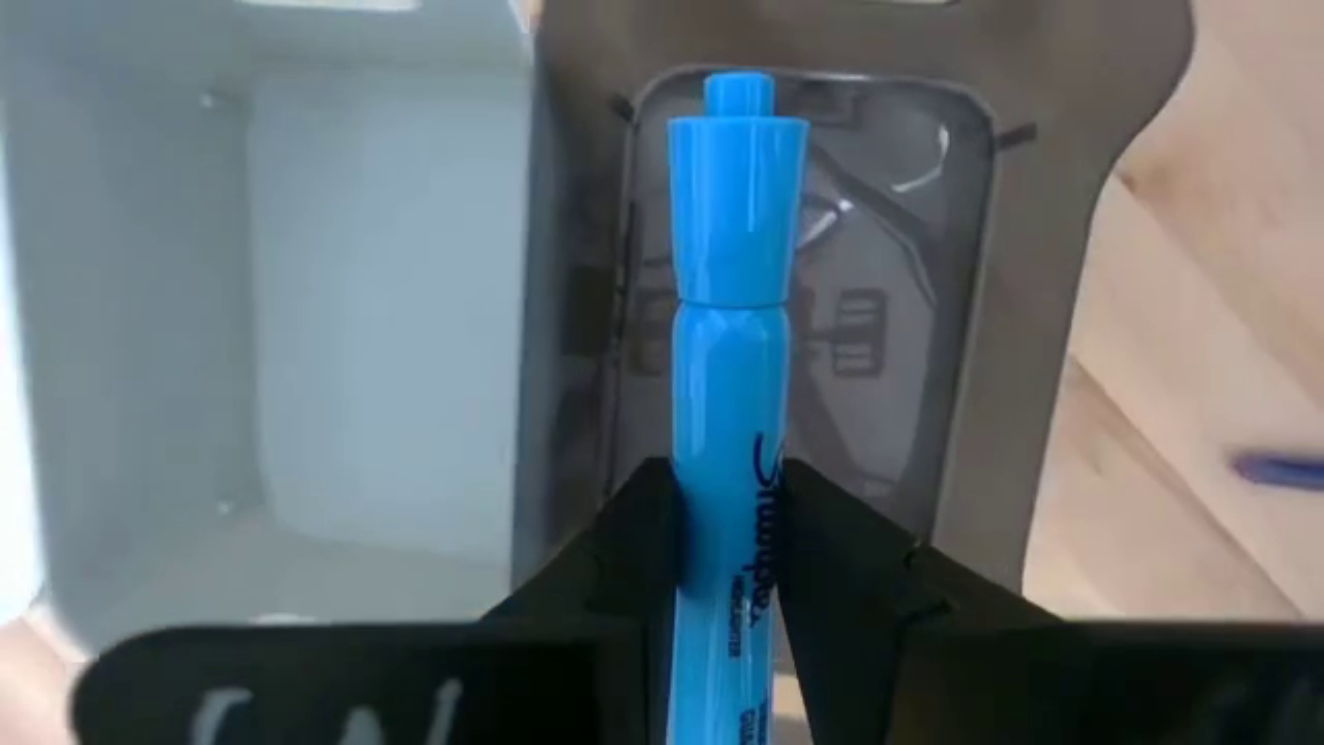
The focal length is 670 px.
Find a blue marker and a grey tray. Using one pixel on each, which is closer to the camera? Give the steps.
Blue marker: pixel (735, 354), depth ≈ 8.7 cm
Grey tray: pixel (272, 311), depth ≈ 25.2 cm
Depths: 8.7 < 25.2
Closer: blue marker
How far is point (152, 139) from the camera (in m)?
0.207
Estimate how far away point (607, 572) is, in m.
0.068
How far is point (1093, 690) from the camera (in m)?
0.036
